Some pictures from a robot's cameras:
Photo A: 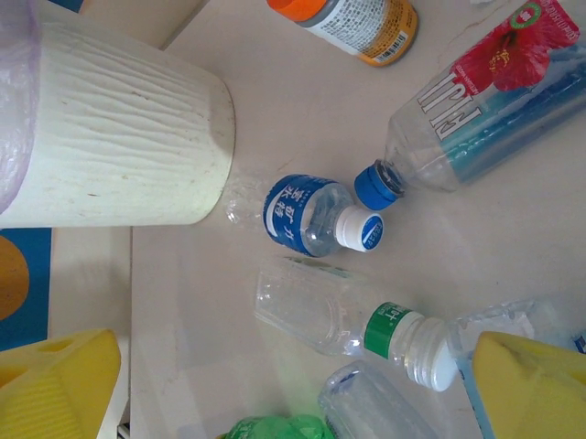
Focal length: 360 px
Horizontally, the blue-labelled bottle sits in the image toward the right.
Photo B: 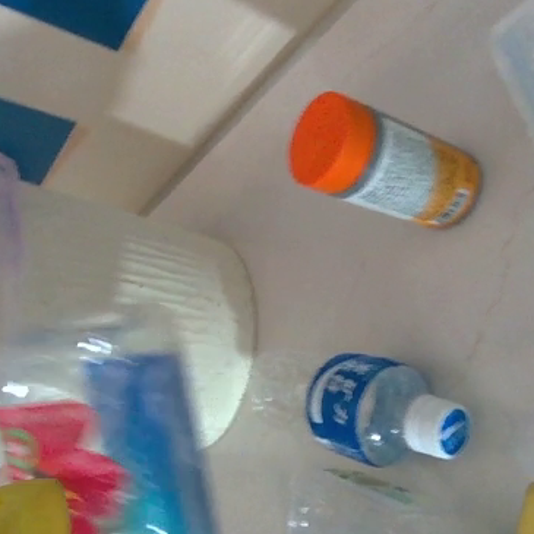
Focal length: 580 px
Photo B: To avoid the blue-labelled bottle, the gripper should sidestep left.
